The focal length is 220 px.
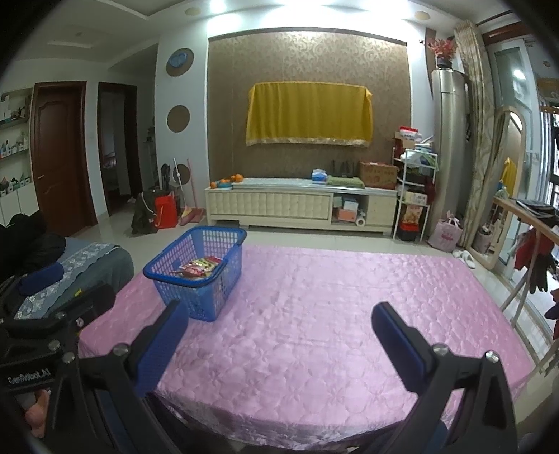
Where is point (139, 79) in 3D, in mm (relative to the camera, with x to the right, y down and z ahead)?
(-2286, -2489, 2447)

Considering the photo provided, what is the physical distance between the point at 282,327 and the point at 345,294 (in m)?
0.191

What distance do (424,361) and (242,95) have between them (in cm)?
225.6

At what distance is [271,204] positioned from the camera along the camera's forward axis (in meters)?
1.846

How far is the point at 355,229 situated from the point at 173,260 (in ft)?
5.331

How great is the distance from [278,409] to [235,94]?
2.280 meters

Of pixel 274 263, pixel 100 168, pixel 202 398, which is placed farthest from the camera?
pixel 100 168

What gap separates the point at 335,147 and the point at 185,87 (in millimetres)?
1659

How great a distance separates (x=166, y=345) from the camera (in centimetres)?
7.8

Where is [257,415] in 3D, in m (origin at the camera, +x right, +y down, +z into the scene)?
(-0.033, 0.282, 0.238)

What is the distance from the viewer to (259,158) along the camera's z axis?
205.8 cm

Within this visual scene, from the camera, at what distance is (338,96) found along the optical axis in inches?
65.80

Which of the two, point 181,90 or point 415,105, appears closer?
point 415,105

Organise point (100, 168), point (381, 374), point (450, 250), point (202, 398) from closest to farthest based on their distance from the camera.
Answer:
point (202, 398), point (381, 374), point (450, 250), point (100, 168)

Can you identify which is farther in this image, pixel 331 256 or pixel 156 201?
pixel 156 201

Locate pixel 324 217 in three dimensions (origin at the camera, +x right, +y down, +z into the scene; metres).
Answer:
(0.380, -0.081, 1.840)

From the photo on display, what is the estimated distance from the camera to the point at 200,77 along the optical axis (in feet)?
5.750

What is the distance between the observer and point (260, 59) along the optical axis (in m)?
1.669

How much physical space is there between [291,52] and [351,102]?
0.766 m

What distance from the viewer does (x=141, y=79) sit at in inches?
96.47

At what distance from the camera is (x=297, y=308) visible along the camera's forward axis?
47.5 cm

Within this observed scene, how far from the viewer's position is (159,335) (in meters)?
0.075

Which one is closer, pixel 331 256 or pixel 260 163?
pixel 331 256
